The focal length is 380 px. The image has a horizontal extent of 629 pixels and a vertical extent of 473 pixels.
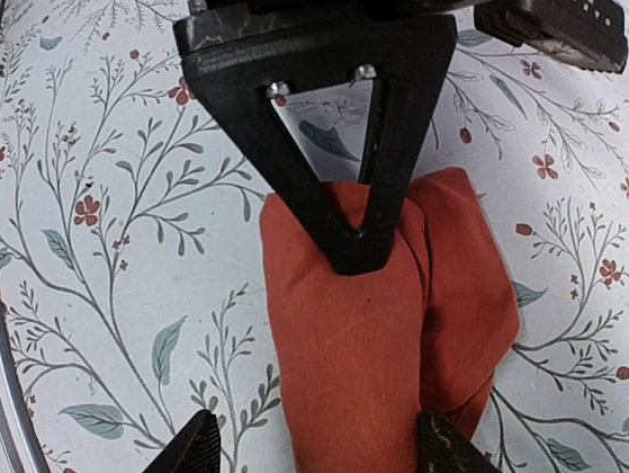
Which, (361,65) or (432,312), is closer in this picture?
(361,65)

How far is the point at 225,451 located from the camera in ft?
0.412

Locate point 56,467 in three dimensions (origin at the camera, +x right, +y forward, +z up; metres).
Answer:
(-0.114, 0.122, -0.103)

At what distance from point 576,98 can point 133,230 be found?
0.769 ft

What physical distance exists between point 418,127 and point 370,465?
9.2cm

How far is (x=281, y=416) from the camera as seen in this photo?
129 mm

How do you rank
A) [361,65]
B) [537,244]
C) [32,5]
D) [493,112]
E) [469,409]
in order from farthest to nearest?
[32,5] > [493,112] > [537,244] > [469,409] > [361,65]

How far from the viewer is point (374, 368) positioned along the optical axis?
0.330 feet

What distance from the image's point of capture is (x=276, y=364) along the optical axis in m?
0.135

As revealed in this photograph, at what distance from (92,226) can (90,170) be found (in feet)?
0.100

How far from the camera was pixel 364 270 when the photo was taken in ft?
0.387

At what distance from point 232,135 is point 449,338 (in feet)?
0.312

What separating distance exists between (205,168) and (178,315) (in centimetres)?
6.4

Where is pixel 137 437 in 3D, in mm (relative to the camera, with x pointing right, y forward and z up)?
(-70, 127, -80)

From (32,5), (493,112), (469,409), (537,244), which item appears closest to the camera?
(469,409)

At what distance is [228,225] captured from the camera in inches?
6.00

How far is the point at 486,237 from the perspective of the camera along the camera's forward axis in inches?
5.04

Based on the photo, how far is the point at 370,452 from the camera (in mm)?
93

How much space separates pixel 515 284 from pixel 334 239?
3.25 inches

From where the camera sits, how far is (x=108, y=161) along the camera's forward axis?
16.5 centimetres

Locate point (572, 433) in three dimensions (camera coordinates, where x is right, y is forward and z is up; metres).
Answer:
(0.106, 0.119, -0.081)

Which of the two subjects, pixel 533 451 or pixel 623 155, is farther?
pixel 623 155
